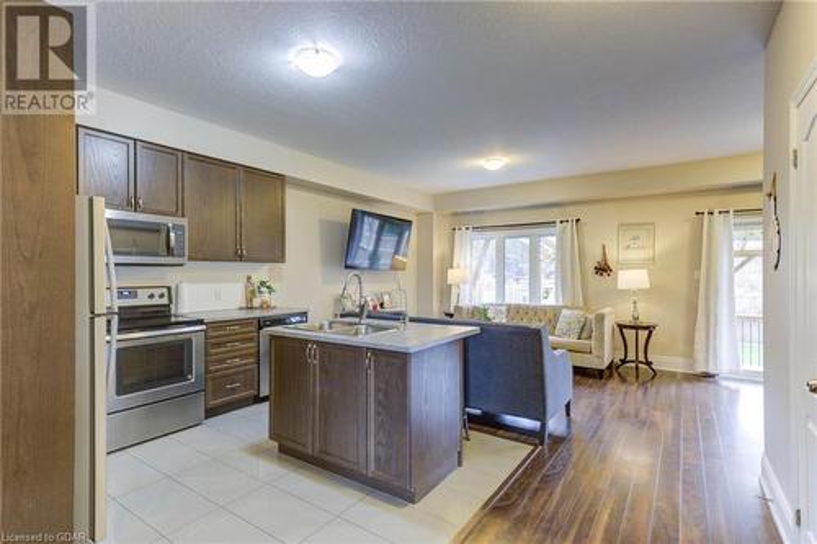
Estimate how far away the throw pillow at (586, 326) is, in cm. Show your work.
Endpoints: (590, 316), (582, 339)
Physical size ≈ 31.3 cm
Size in the image = √((590 - 582)² + (339 - 316)²) = 24 px
Focal length ≈ 410 px
Distance = focal length × physical size / size in the image = 410 × 31.3 / 24 = 534.7 cm
